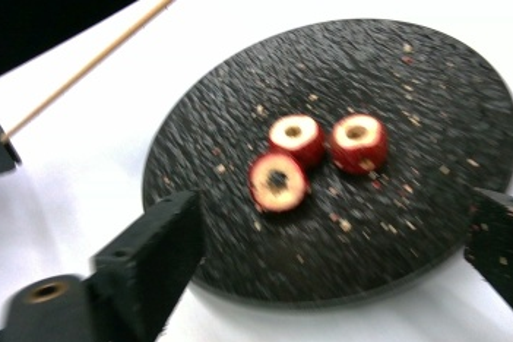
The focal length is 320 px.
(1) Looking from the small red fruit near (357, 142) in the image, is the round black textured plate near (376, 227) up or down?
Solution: down
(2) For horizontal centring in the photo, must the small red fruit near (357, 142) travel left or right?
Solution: left
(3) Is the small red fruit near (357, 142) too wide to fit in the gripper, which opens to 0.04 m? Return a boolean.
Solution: False
